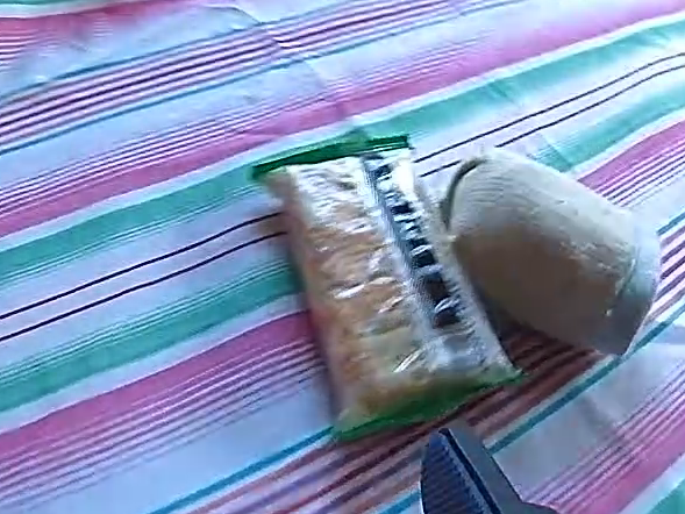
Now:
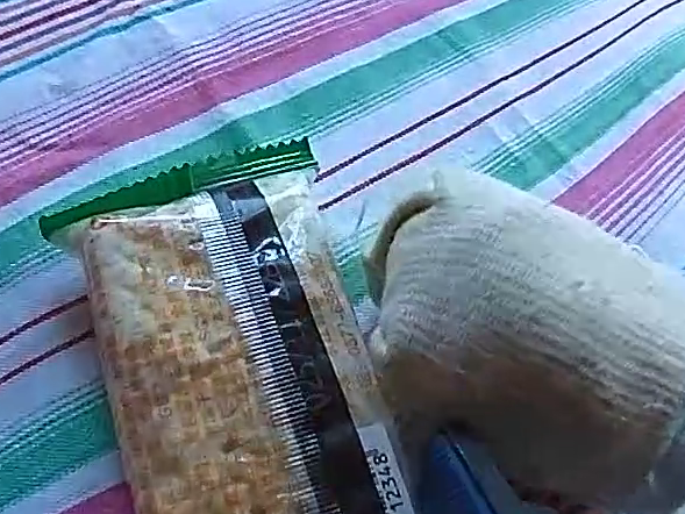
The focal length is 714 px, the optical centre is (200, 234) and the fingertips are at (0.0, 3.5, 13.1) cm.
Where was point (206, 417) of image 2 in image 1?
[358, 261]
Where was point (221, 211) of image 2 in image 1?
[361, 164]
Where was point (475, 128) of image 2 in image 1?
[511, 143]
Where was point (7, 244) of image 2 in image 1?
[221, 183]
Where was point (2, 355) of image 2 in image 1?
[221, 242]
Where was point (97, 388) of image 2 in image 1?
[285, 260]
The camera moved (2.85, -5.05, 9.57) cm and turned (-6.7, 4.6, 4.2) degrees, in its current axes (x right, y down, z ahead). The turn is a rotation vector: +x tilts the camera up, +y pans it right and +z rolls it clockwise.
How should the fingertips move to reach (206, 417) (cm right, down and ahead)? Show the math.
Same point in image 1: (358, 261)
Lens distortion: small
With the camera's turn undone = (358, 261) rotated by (6.7, -4.6, -4.2) degrees = (298, 168)
Parallax in y = 168 − 417 = -249 px
Pixels from centre = 168 − 234 = -66 px
Depth = (focal length × move down − pixels from centre × move ahead) ÷ parallax = (714 × (-5.05) − (-66) × 9.57) ÷ (-249) = (-3605.7 − (-631.62)) ÷ (-249) = -2974.08 ÷ (-249) = 11.9 cm
Right of the camera = (x − centre x) × depth ÷ focal length = (206 − 200) × 11.9 ÷ 714 = 0.1 cm
Down from the camera = (y − centre y) × depth ÷ focal length = (417 − 234) × 11.9 ÷ 714 = 3.1 cm
From the fingertips = (right, down, depth) − fingertips = (0.1, 3.1, 11.9) − (0.0, 3.5, 13.1) = (0.1, -0.4, -1.2) cm
Would closing now pinch that exact spot? yes
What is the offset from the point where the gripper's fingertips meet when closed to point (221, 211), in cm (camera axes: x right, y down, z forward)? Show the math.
Same point in image 1: (361, 164)
Lens distortion: small
With the camera's turn undone = (361, 164) rotated by (6.7, -4.6, -4.2) degrees = (296, 70)
Parallax in y = 70 − 211 = -141 px
Pixels from centre = 70 − 234 = -164 px
Depth = (focal length × move down − pixels from centre × move ahead) ÷ parallax = (714 × (-5.05) − (-164) × 9.57) ÷ (-141) = (-3605.7 − (-1569.48)) ÷ (-141) = -2036.22 ÷ (-141) = 14.4 cm
Right of the camera = (x − centre x) × depth ÷ focal length = (221 − 200) × 14.4 ÷ 714 = 0.4 cm
Down from the camera = (y − centre y) × depth ÷ focal length = (211 − 234) × 14.4 ÷ 714 = -0.5 cm
From the fingertips = (right, down, depth) − fingertips = (0.4, -0.5, 14.4) − (0.0, 3.5, 13.1) = (0.4, -4.0, 1.3) cm
Would closing now pinch that exact spot? no
